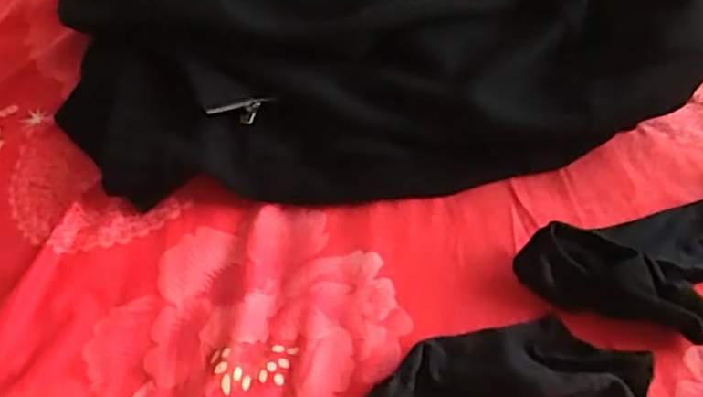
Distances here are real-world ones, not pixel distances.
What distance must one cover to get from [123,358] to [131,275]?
74mm

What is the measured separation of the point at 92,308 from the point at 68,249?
67 mm

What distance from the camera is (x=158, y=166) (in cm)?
61.7

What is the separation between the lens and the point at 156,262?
0.604m

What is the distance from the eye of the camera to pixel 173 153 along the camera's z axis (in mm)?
615

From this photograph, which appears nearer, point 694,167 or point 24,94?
point 694,167

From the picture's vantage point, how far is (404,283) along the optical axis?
59.7 cm

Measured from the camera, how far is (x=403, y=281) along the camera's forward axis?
1.965ft

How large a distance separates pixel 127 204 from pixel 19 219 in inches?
4.13

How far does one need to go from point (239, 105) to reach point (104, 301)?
0.202m

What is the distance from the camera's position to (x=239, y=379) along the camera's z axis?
534mm

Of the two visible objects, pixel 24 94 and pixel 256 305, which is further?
pixel 24 94

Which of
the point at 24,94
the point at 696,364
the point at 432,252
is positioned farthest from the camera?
the point at 24,94

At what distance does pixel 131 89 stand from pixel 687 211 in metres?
0.499

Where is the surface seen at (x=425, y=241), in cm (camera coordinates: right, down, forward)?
(6.4, 3.6, 61.8)

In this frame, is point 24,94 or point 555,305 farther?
point 24,94

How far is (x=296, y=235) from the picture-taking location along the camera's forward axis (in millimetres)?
628

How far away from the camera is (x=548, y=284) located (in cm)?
55.9

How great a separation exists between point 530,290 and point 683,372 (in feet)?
0.399

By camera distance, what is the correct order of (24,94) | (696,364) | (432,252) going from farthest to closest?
(24,94) > (432,252) > (696,364)

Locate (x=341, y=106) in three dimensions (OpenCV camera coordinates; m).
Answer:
(-0.009, -0.082, 0.633)

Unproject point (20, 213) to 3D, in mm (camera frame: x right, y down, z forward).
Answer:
(-307, 14, 643)

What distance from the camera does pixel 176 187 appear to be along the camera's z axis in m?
0.620
